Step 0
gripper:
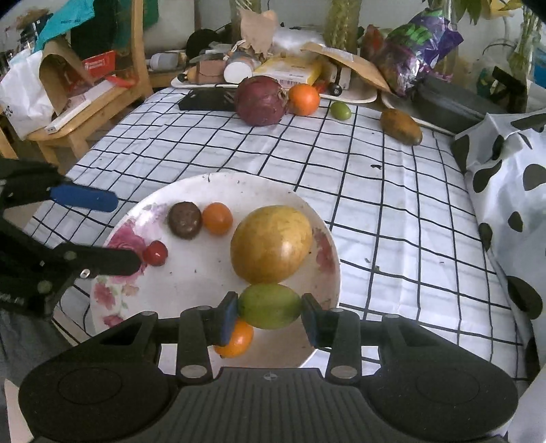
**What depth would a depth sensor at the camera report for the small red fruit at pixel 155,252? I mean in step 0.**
~0.205 m

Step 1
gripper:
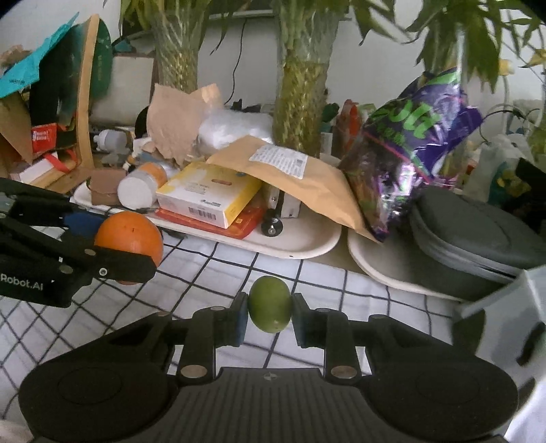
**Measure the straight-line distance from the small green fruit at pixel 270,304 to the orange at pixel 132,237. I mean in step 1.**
~0.096 m

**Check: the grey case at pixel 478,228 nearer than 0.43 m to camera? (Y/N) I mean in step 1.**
Y

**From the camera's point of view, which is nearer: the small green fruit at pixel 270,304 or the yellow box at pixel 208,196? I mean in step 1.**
the small green fruit

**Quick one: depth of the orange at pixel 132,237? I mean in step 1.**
~0.146 m

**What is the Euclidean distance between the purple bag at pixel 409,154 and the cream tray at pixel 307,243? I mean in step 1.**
~0.151 m

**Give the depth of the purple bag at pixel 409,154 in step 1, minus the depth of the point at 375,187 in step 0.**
-0.036 m

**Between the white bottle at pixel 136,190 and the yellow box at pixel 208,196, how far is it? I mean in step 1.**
~0.097 m

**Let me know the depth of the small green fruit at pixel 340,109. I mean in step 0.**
~0.344 m

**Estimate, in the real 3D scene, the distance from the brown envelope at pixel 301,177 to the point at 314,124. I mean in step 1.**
~0.132 m

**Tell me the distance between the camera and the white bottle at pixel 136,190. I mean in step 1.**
~0.289 m

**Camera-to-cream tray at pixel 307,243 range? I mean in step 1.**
~0.277 m

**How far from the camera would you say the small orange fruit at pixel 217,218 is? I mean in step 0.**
~0.219 m

